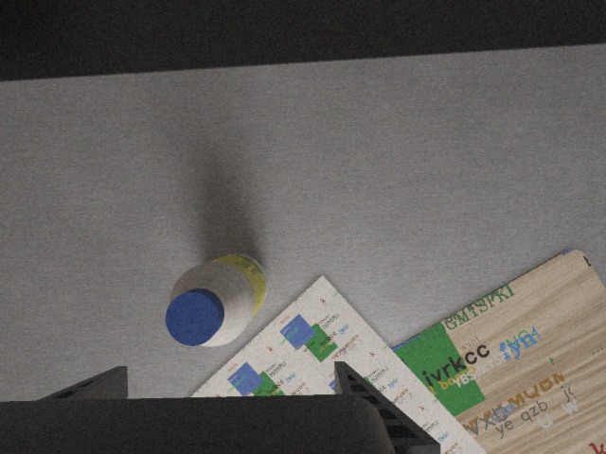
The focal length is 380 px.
Please report the distance between the lens and pixel (549,221). Answer in inches. -> The camera is separated from pixel (549,221) by 12.5 inches.
Out of the bottle seen at (216,301) and pixel (459,6), which one is the farther away? -> When the bottle seen at (216,301) and pixel (459,6) are compared by camera distance, the farther is pixel (459,6).
Give me the depth of pixel (70,335). Answer in inches. -> The depth of pixel (70,335) is 13.1 inches.
How far back from the lens is pixel (573,34)? Answer in inches. -> Looking through the camera, pixel (573,34) is about 43.6 inches away.
The bottle seen at (216,301) from pixel (20,46), distance? Answer in inches. -> From the bottle seen at (216,301) to pixel (20,46) it is 55.0 inches.
Find the depth of pixel (20,46). Answer in inches. -> The distance between the lens and pixel (20,46) is 46.1 inches.
please estimate depth for pixel (33,189)
Answer in inches. -> Relative to the camera, pixel (33,189) sits at a depth of 13.2 inches.
